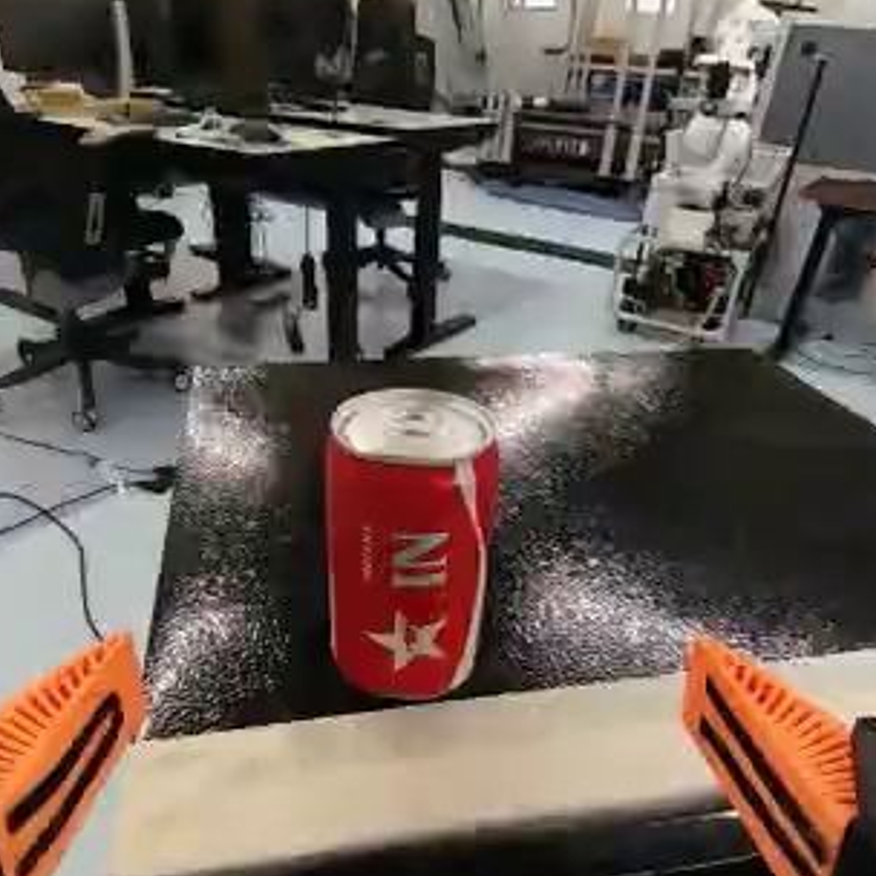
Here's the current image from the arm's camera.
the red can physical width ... 5 centimetres.
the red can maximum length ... 11 centimetres.
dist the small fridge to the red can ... 21 centimetres.
